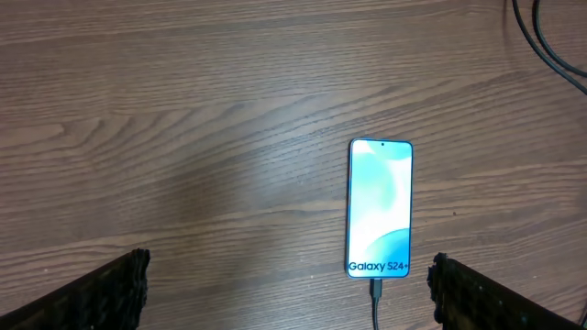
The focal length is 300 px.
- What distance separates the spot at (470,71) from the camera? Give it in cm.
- 36.9 centimeters
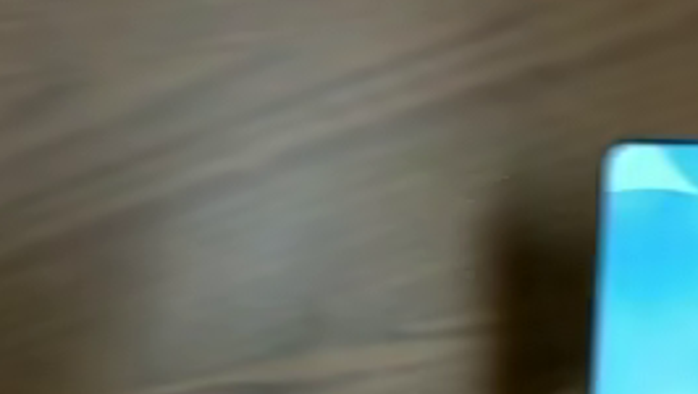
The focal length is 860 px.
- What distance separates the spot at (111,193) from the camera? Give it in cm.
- 32.5 centimeters
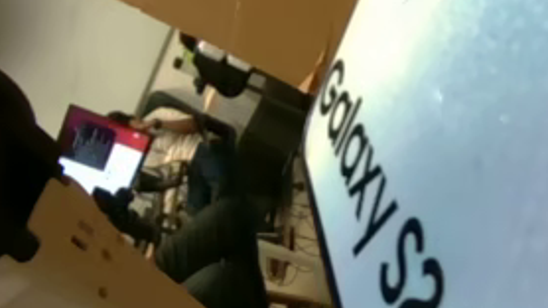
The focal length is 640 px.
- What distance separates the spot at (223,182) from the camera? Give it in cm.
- 338.2 centimeters
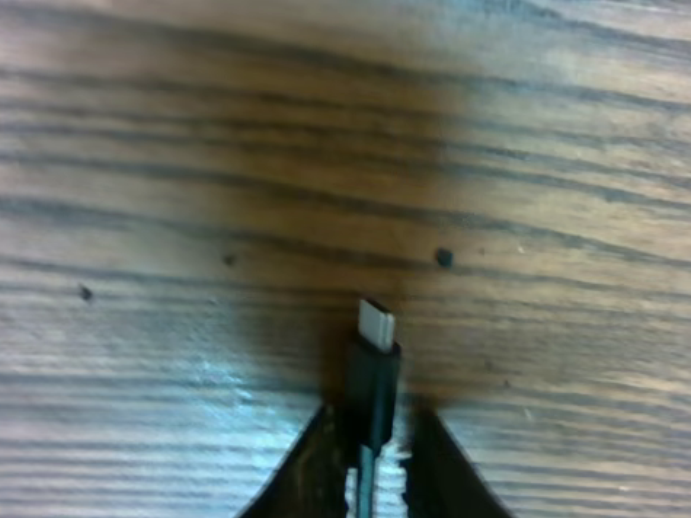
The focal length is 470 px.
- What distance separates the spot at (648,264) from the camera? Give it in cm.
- 8.5 centimeters
